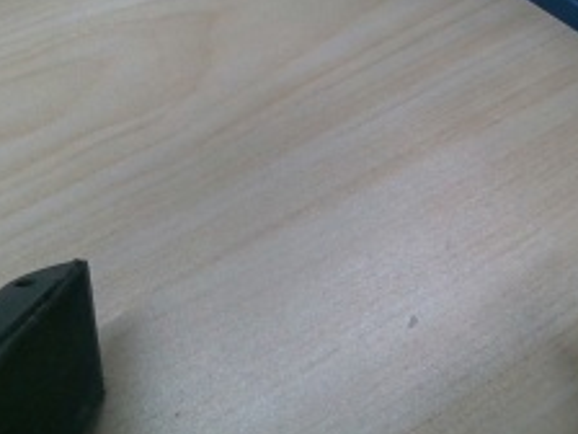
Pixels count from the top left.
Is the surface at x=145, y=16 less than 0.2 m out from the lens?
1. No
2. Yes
2
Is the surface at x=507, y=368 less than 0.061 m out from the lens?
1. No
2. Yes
1
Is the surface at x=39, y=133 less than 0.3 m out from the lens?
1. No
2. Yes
2
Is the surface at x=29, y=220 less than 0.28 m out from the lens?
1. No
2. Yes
2
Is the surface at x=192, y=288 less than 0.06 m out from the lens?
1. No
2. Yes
1
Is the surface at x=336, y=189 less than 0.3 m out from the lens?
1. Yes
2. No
1
